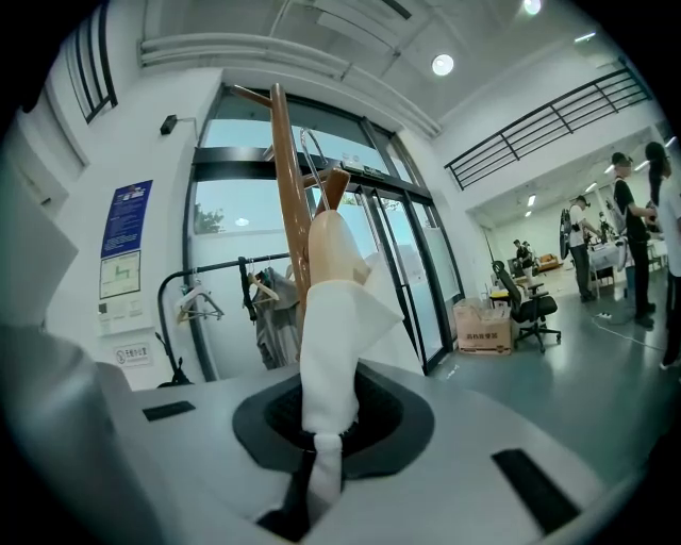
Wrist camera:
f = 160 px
[request] Of point (458, 185) and the rack at (282, 171), is the latter farther from the camera?
A) Yes
B) No
[reply] B
[request] Range to point (384, 250)?
A) 1.66 m
B) 2.36 m
C) 4.79 m
D) 3.36 m
[reply] A
[request] Tell which is farther away: point (429, 321) or point (333, 203).
A) point (429, 321)
B) point (333, 203)
[reply] A
[request] Estimate how far from the lens point (401, 271) is.
A) 3.20 m
B) 1.71 m
[reply] B
[request] Estimate the camera's range to point (377, 160).
A) 3.88 m
B) 2.25 m
C) 1.30 m
[reply] B
[request] Estimate the distance between the camera and point (392, 259).
A) 3.51 m
B) 0.81 m
C) 1.69 m
D) 0.39 m
[reply] C
